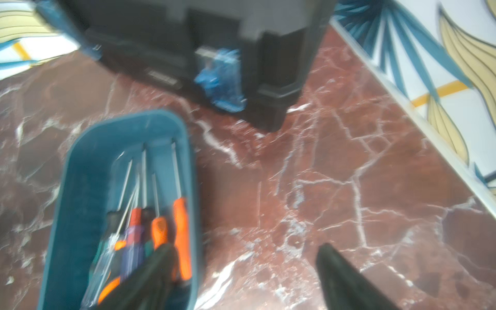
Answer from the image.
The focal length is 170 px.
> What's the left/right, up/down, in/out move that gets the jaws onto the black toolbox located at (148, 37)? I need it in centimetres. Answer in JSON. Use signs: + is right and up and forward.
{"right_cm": -11.0, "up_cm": 11.0, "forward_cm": 16.8}
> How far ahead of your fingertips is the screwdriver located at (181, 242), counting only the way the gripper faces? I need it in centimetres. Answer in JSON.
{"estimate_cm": 8.6}
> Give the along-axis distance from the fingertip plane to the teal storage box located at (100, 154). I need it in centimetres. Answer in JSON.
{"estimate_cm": 17.3}
